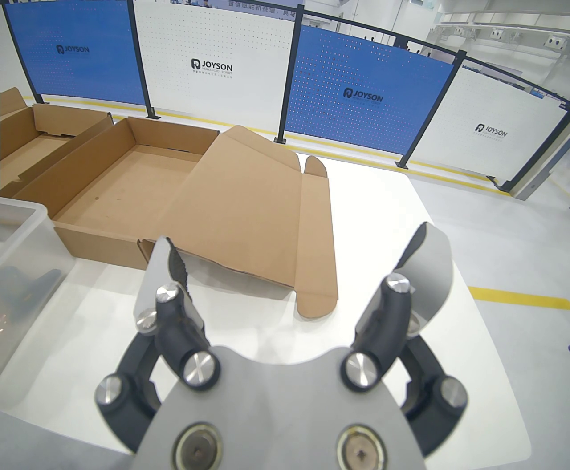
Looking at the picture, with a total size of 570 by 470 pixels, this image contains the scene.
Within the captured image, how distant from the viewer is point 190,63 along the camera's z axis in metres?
2.00

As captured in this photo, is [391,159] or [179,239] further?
[391,159]

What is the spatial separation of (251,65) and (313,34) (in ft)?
2.00

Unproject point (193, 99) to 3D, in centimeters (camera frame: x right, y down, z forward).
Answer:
(-96.8, -136.0, 223.1)

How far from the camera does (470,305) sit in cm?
33.2

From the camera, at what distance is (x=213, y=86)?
2130 millimetres

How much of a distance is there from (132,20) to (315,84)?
70.15 inches

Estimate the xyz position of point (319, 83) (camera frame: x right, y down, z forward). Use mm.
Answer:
(343, -1377, 2022)

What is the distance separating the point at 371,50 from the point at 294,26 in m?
0.70

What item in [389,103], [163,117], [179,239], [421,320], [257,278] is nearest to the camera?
[421,320]

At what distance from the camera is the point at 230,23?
175.3cm

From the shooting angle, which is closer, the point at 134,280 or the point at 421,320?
the point at 421,320

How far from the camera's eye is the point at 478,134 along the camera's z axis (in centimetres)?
212.2

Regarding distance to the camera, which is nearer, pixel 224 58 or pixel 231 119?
pixel 224 58

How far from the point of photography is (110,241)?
253mm

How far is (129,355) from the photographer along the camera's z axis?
0.236 ft

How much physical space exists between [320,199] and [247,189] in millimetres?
160

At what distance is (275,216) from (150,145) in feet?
1.25

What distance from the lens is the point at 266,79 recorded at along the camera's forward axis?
204.3 cm

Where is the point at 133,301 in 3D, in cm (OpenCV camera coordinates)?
(-19.0, 9.5, 26.3)

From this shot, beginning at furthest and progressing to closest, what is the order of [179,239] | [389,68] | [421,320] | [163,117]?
[163,117] → [389,68] → [179,239] → [421,320]

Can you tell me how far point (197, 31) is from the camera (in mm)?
1808

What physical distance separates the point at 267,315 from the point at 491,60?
12.181ft
